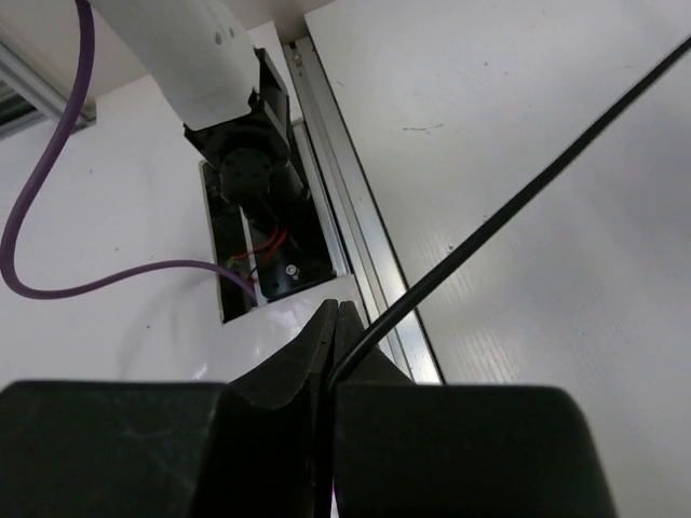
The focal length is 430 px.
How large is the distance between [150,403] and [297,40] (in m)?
0.614

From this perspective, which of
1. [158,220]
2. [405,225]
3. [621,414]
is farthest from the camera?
[158,220]

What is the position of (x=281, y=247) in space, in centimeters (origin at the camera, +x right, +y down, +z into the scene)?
(-7.0, -0.8, 40.2)

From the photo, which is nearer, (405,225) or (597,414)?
(597,414)

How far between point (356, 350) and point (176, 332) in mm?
350

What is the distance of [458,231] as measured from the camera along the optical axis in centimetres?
37.3

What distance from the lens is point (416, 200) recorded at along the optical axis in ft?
1.303

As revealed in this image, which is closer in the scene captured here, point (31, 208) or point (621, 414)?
point (621, 414)

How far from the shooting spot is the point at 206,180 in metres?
0.471

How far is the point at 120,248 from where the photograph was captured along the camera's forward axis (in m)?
0.462

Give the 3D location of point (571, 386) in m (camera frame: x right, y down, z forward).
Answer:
(0.154, 0.093, 0.298)

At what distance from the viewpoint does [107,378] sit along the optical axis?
0.395 metres

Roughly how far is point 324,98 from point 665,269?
1.232ft

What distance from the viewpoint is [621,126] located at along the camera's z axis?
0.376 metres

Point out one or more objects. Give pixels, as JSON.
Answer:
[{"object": "cable", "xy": [518, 205]}]

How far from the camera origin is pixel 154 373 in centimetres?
38.5

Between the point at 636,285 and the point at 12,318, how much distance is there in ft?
1.983

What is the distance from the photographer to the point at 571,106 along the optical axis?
15.70 inches
